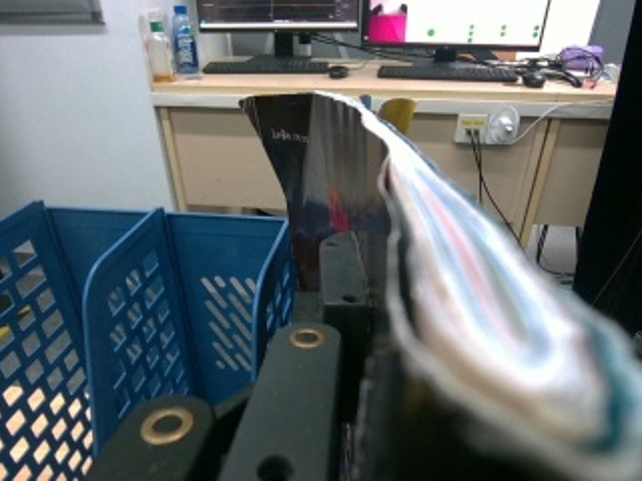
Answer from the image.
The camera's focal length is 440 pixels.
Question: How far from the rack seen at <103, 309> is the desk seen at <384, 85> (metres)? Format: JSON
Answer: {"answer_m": 1.205}

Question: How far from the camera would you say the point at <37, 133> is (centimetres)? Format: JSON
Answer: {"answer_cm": 144.5}

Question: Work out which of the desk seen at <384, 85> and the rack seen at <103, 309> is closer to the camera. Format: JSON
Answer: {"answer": "rack"}

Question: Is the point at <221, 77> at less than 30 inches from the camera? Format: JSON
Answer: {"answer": false}

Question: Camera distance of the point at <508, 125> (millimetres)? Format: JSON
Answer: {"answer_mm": 1215}

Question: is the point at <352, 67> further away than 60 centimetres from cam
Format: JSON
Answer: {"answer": true}

